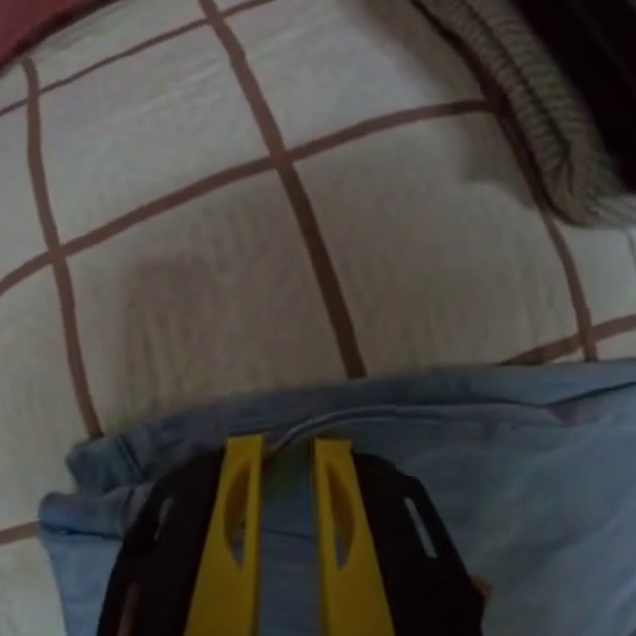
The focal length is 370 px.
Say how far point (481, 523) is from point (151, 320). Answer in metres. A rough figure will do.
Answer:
0.30
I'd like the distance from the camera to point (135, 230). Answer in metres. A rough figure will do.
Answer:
0.27
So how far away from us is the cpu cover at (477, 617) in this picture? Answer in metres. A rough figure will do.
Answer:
not in this picture
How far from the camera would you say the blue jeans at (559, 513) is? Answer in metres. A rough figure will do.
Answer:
0.25
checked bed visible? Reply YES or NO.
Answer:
YES
